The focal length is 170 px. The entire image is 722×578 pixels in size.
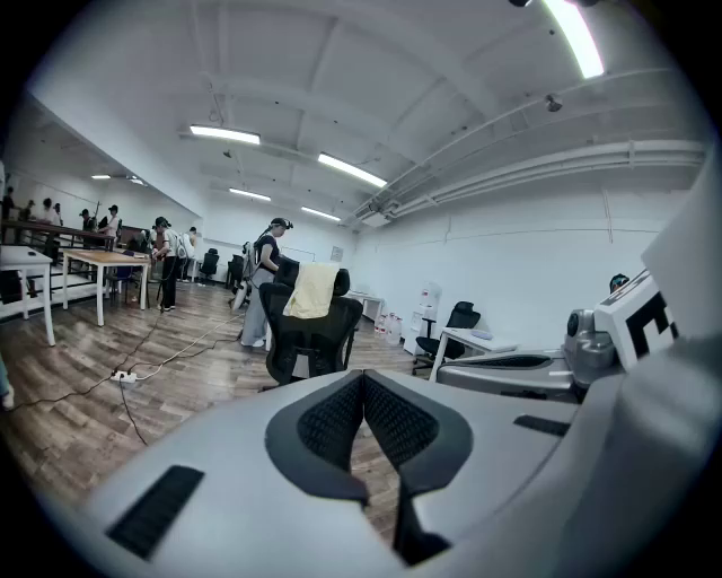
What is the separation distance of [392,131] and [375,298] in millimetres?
3319

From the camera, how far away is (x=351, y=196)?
4.375 metres

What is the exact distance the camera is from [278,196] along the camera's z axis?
456.3 centimetres

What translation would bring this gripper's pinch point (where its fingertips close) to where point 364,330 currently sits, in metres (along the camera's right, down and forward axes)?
(0.075, 0.866, 3.557)

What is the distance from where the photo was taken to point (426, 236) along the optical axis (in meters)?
3.226

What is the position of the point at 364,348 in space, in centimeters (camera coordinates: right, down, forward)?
(6.0, 95.0, 260.7)

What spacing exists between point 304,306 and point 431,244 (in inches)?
121.53

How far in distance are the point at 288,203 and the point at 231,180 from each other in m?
1.799

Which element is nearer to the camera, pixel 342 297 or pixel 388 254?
pixel 342 297

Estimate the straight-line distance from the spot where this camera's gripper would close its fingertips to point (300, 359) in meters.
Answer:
0.858

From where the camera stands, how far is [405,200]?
3.553m

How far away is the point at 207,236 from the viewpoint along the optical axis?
3949mm

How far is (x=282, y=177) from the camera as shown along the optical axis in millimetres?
3795

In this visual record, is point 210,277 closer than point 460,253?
No

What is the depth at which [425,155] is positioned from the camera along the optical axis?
234.2 centimetres

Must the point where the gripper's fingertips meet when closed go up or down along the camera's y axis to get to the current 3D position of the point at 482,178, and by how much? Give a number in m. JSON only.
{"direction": "up", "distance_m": 1.499}

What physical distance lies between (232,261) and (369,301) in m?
3.259

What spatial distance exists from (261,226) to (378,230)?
364.8 centimetres

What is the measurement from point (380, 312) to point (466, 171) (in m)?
3.355

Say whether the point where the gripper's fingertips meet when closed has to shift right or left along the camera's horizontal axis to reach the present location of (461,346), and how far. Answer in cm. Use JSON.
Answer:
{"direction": "right", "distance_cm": 125.1}

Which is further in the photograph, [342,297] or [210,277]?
[210,277]

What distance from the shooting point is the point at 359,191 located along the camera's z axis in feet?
13.142

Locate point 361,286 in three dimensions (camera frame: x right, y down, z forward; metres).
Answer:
(0.011, -0.066, 5.028)

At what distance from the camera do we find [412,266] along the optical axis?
3444mm

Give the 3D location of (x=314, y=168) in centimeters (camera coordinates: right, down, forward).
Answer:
(-99.1, -252.9, 309.3)

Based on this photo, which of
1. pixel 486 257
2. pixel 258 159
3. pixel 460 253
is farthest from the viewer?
pixel 258 159

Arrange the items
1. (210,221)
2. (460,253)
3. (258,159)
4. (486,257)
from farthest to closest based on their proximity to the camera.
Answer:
(210,221) → (258,159) → (460,253) → (486,257)
